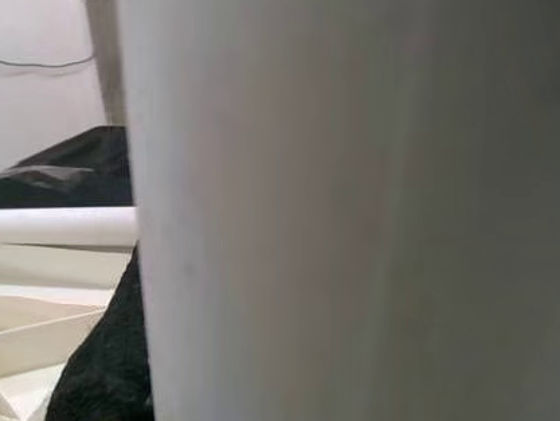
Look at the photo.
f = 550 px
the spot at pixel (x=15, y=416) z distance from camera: 24 cm
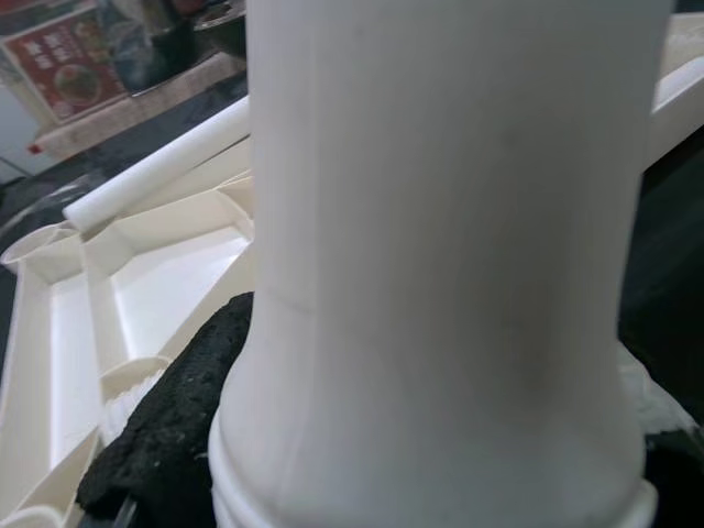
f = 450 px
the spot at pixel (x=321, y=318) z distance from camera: 5 cm
